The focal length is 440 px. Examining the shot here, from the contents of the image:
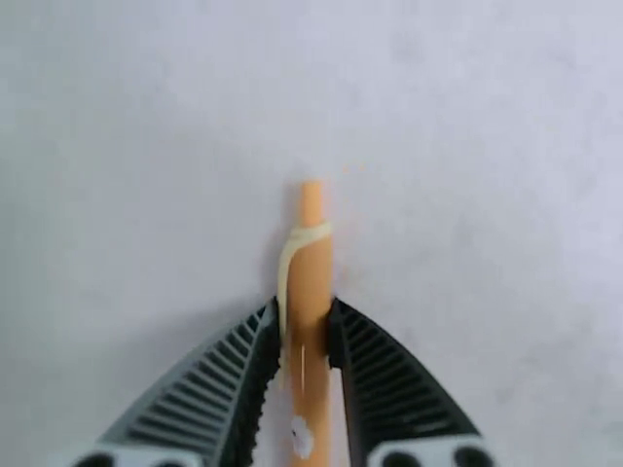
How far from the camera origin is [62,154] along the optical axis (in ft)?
0.393

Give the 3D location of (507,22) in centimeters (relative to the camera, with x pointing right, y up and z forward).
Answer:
(5.0, 5.5, 11.3)

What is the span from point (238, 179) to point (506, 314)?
90mm

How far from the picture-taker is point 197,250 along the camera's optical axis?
0.416 feet

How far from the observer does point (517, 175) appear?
12.2 centimetres

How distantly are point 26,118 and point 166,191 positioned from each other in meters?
0.041

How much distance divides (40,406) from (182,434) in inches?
3.32

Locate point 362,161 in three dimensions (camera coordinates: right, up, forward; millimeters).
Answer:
(14, 21, 121)

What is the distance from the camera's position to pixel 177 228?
0.411ft

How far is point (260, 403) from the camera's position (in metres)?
0.106

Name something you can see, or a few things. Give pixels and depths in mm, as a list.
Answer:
- orange pen (309, 254): 126 mm

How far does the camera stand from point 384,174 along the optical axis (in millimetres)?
121

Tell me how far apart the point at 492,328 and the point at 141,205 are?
11.0cm

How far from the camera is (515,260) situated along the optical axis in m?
0.129

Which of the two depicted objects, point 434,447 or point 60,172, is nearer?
point 434,447

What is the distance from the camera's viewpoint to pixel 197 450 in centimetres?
8.1

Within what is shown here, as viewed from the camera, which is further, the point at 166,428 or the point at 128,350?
the point at 128,350
